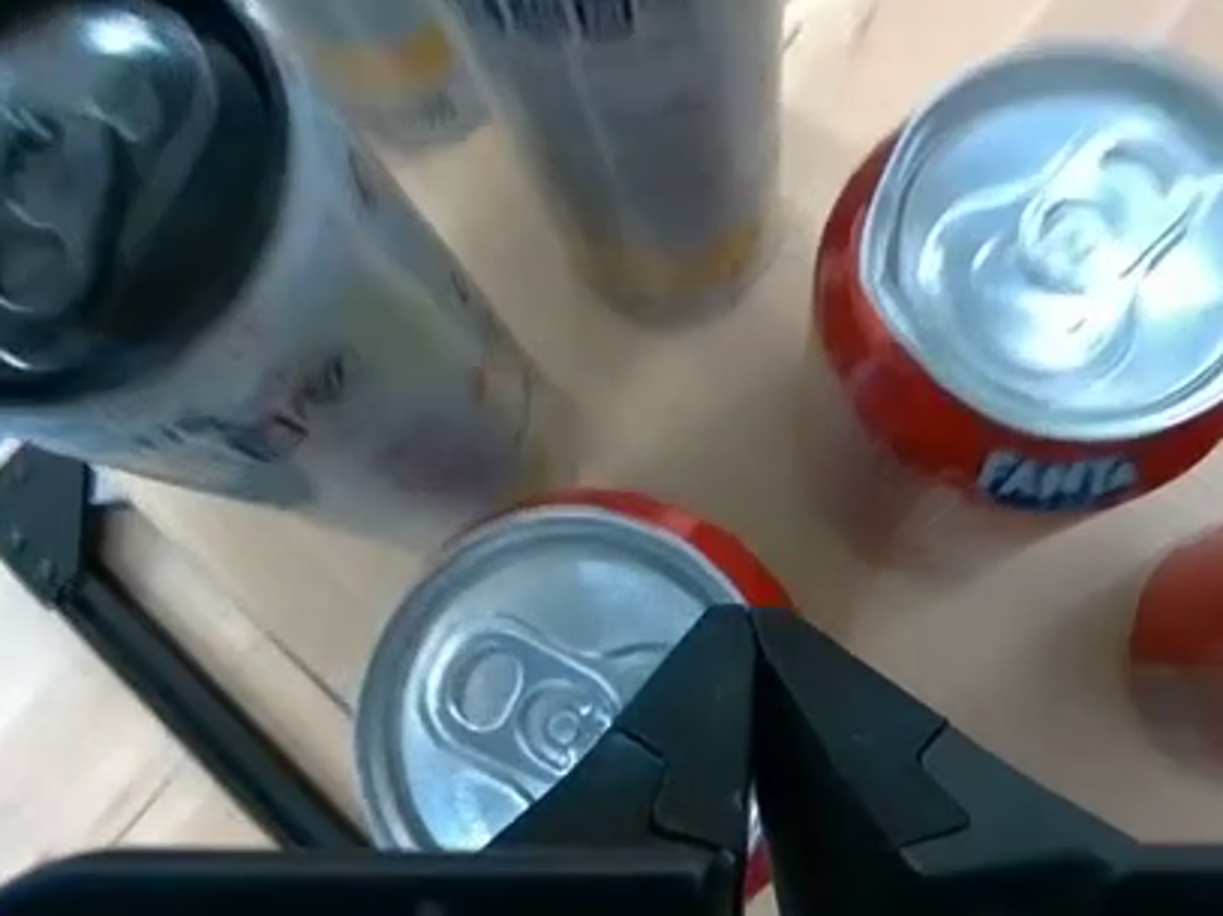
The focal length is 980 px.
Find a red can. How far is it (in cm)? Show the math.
Pixel: (1062, 280)
Opposite edges: (962, 78), (1123, 499)
Span in pixels = √((1123 − 962)² + (499 − 78)²) = 451 px
Actual span ≈ 6.0 cm
Depth = focal length × actual span ÷ span in pixels = 980 × 6.0 ÷ 451 = 13.0 cm
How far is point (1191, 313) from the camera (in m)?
0.121
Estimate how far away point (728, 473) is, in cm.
24.6
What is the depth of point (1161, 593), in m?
0.213
